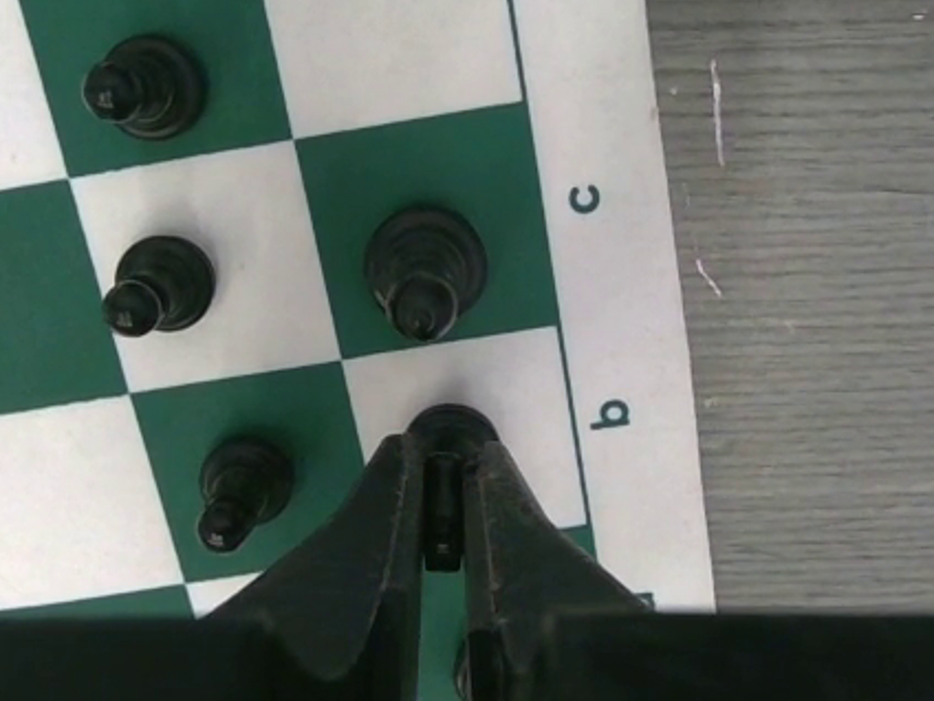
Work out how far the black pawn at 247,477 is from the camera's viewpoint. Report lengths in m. roughly 0.159 m
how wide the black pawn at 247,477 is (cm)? roughly 1.4 cm
